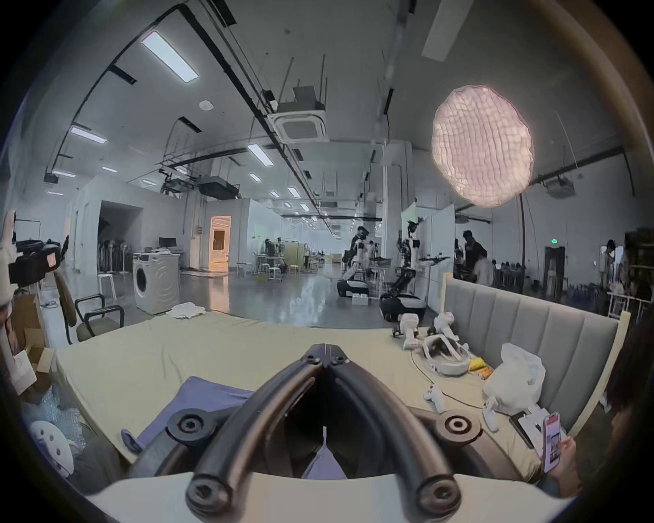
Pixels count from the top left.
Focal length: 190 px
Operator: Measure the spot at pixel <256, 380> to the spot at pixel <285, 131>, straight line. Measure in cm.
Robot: About 390.4 cm.
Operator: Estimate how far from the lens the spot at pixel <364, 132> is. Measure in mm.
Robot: About 5579 mm.
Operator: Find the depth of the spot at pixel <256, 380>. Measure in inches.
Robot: About 23.9 in.
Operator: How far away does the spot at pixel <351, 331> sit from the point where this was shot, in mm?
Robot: About 1196 mm.
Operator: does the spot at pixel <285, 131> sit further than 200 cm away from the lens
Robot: Yes.
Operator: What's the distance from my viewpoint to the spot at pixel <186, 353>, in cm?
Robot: About 67.1 cm.
